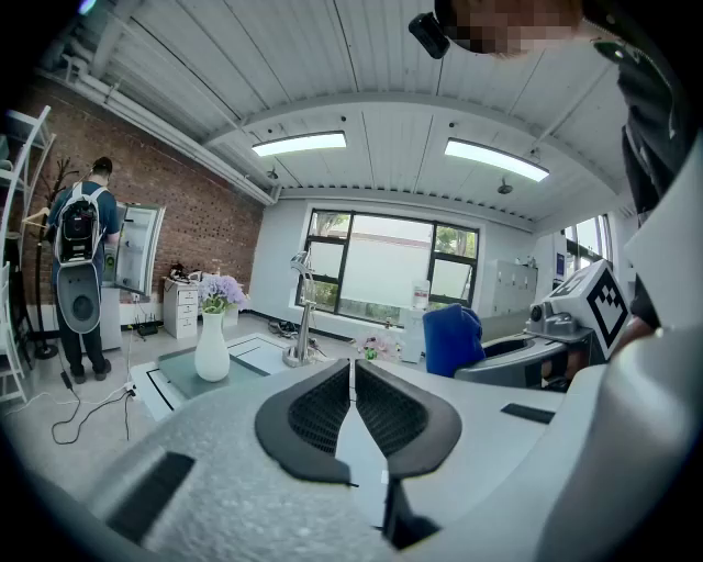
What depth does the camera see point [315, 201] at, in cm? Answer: Roughly 326.2 cm from the viewpoint.
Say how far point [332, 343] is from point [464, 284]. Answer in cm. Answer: Roughly 278.8 cm in a straight line.
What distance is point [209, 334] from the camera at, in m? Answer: Close to 0.353 m.
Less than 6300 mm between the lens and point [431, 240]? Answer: yes
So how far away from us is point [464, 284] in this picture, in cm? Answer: Looks like 296.3 cm.
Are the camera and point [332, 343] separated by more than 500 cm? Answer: no
